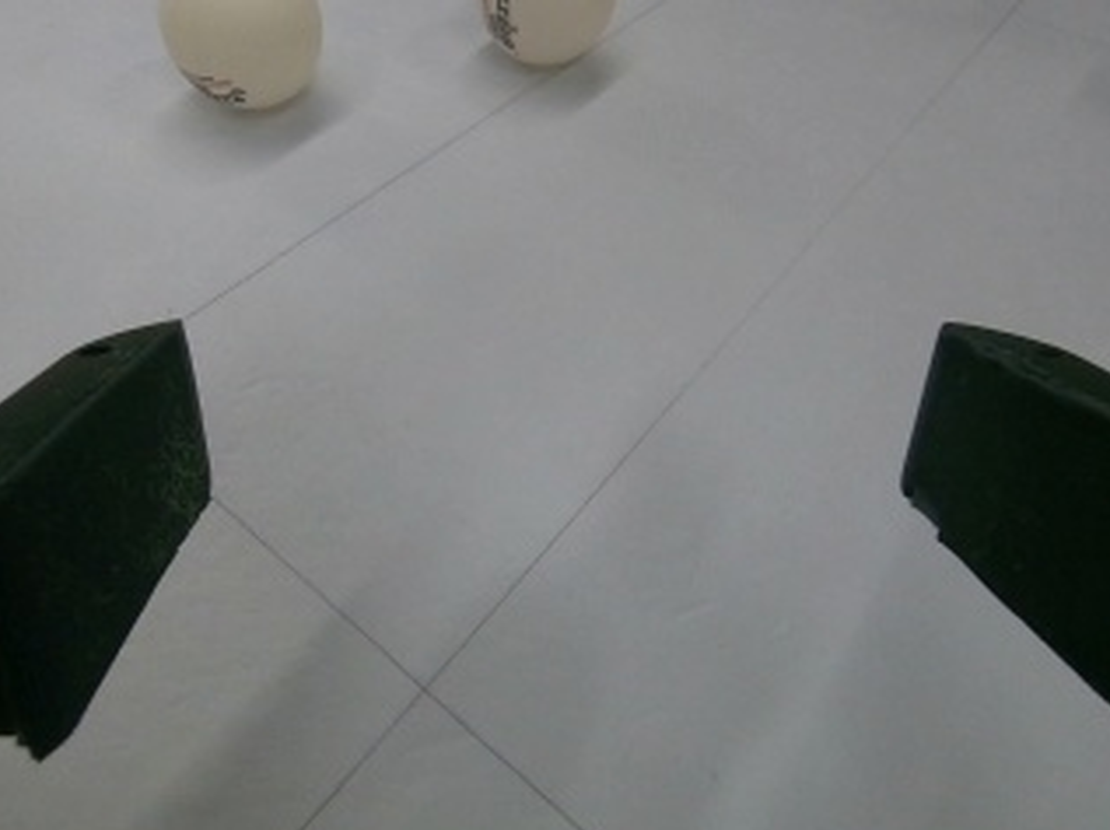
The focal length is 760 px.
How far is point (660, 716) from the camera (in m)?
0.122
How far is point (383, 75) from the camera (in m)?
0.221
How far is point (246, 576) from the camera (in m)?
0.130
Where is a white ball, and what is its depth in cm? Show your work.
Pixel: (243, 43)
Edge pixels: (169, 54), (316, 54)
Span in the image = 316 - 169 = 147 px
True span ~ 3.5 cm
Depth = focal length * true span / span in the image = 760 * 3.5 / 147 = 18.1 cm
